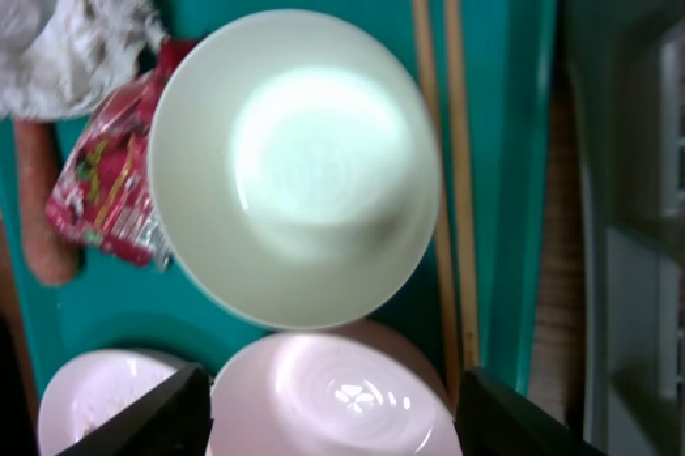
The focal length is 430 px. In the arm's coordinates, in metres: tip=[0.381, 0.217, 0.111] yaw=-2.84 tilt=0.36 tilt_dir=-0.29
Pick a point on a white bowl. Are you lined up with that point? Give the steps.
White bowl: at (293, 163)
Going straight down, the gripper lands at: (387, 285)
Offset right in the image ≈ -0.051 m
Offset up in the image ≈ 0.042 m
Image right, in the arm's axes = (cos(yaw), sin(yaw)) = (cos(-2.84), sin(-2.84)) = (-0.955, -0.297)
Image up, in the arm's axes = (-sin(yaw), cos(yaw)) = (0.297, -0.955)
Move = offset right * image right + offset up * image up = -0.051 * (-0.955, -0.297) + 0.042 * (0.297, -0.955) = (0.061, -0.025) m
Target = tip + move = (0.381, 0.217) + (0.061, -0.025) = (0.442, 0.192) m
Length of the move = sqrt(0.061^2 + (-0.025)^2) = 0.066 m
Lined up (within 0.02 m)? 0.066 >= 0.02, so no
